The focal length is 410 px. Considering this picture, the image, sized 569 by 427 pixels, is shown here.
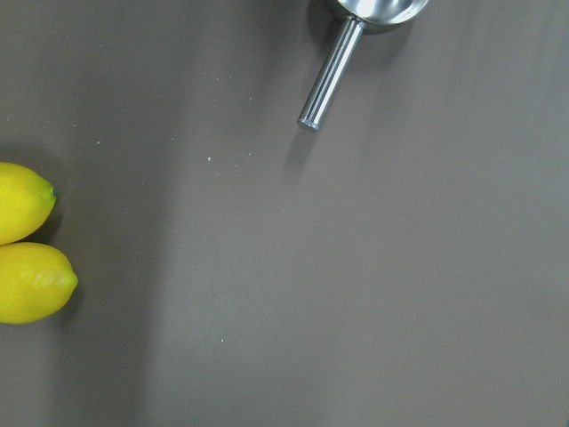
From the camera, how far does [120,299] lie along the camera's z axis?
1.269 ft

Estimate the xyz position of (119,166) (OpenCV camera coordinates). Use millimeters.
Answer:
(-149, -41, 370)

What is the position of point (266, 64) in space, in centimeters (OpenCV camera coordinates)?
(-1.7, -13.3, 36.9)

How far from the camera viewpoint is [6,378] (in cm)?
38.8

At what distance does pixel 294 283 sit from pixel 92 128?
23.3 cm

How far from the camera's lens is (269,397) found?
414mm

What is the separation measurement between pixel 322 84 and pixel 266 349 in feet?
0.83

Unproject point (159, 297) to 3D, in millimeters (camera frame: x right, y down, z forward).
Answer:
(-119, 81, 390)

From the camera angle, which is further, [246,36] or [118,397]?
[118,397]

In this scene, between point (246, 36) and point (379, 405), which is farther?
point (379, 405)

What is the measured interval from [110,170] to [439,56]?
0.32 metres

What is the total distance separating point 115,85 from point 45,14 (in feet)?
0.26

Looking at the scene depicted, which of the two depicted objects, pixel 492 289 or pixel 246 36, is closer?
pixel 246 36

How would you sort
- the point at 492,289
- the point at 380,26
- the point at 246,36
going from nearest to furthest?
1. the point at 380,26
2. the point at 246,36
3. the point at 492,289

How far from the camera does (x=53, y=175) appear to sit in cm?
36.5

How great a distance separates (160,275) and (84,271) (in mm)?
68

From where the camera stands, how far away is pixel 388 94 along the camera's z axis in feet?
1.25

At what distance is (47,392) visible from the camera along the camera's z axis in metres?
0.39

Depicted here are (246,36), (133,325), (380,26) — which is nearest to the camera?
(380,26)

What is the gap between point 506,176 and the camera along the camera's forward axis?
0.40 m

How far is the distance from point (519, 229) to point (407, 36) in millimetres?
220

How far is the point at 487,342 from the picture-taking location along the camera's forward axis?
1.399ft

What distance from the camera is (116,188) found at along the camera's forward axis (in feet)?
1.22
